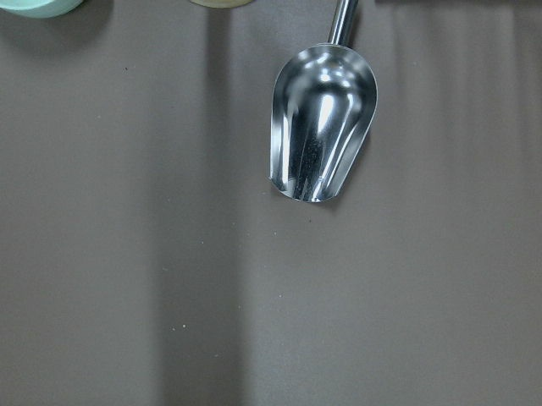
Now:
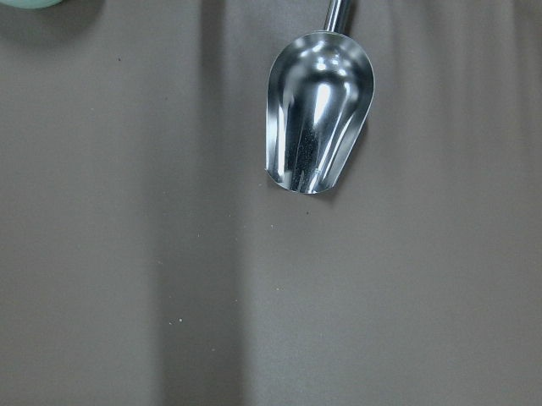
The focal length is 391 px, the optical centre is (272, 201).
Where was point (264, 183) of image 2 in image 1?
[268, 191]
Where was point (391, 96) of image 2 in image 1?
[393, 107]
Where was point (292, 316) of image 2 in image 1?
[294, 323]
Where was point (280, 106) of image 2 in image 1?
[285, 117]
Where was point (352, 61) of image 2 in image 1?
[356, 73]
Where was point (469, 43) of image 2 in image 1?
[470, 56]
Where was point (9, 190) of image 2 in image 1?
[16, 196]
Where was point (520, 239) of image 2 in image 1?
[519, 249]
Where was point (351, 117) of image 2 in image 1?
[354, 128]
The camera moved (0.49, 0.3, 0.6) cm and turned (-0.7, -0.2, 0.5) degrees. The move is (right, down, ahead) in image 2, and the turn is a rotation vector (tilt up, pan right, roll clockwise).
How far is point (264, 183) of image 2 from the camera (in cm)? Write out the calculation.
In image 1: (268, 191)
Lens distortion: small
Corrected for the turn = (268, 191) rotated by (0.7, 0.2, -0.5) degrees = (269, 186)
Shift in x = 269 - 264 = 5 px, too small to triangulate
Depth by eye: about 39.6 cm
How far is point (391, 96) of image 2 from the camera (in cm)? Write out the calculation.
In image 1: (393, 107)
Lens distortion: small
Corrected for the turn = (393, 107) rotated by (0.7, 0.2, -0.5) degrees = (394, 101)
Shift in y = 101 - 96 = 5 px, too small to triangulate
Depth by eye: about 39.4 cm
